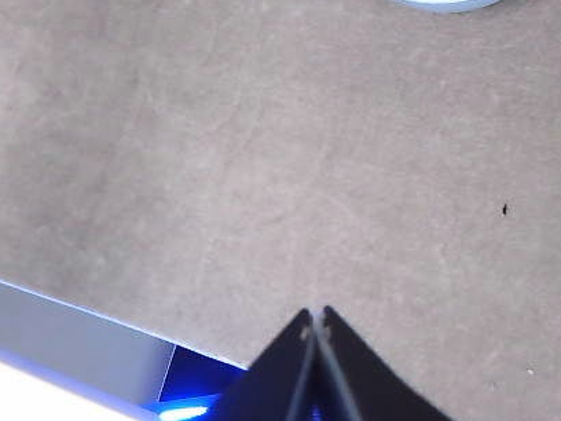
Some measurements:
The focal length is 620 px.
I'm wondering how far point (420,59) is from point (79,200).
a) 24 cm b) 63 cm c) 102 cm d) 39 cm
a

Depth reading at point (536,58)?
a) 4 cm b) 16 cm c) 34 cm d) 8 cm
c

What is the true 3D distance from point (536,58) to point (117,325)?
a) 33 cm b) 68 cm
a

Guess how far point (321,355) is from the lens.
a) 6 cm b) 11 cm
b

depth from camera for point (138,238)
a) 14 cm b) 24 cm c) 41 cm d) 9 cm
c

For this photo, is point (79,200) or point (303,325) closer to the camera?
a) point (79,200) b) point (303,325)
b

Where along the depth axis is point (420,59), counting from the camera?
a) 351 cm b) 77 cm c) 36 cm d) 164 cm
c

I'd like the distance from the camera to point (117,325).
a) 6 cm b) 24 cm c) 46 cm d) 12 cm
c

